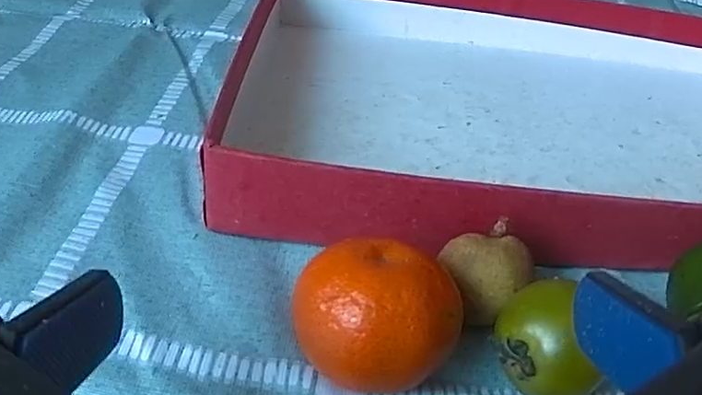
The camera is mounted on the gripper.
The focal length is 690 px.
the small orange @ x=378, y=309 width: 4 centimeters.
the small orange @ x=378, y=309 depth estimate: 16 centimeters.
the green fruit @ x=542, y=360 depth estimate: 16 centimeters.
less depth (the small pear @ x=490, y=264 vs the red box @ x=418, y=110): The small pear.
